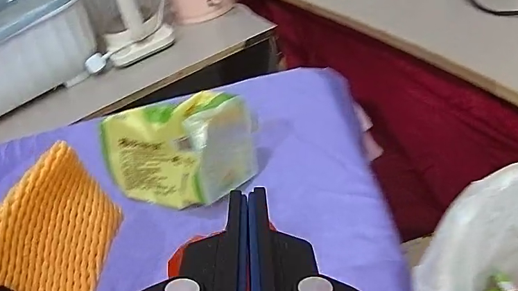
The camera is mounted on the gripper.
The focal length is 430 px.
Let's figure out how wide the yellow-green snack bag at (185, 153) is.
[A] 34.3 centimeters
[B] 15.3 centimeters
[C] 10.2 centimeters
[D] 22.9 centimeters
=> C
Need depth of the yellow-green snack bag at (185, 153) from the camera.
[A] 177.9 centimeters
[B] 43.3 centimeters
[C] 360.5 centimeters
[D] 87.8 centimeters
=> B
